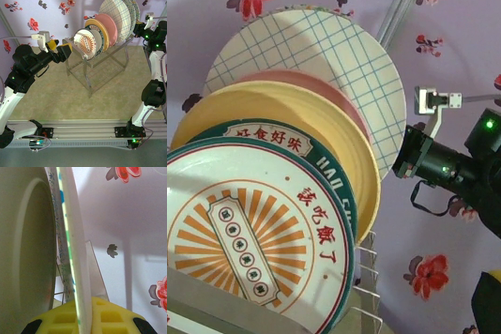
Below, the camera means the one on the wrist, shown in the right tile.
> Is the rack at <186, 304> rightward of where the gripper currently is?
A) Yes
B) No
B
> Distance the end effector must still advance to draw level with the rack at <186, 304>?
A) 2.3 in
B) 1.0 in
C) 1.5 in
A
